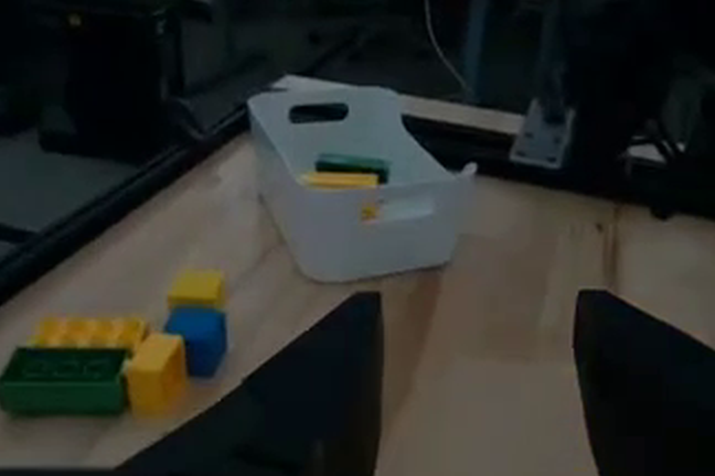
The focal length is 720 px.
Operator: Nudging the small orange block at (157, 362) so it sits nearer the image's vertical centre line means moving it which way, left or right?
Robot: right
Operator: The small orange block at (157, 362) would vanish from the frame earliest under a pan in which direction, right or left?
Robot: right
